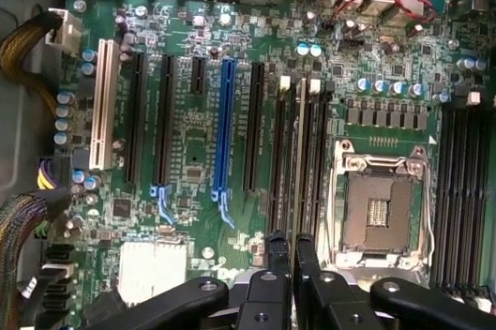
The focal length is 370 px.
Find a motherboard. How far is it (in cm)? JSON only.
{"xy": [219, 125], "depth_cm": 25.1}
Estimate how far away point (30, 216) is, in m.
0.177
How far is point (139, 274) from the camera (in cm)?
24.7
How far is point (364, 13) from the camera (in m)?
0.267
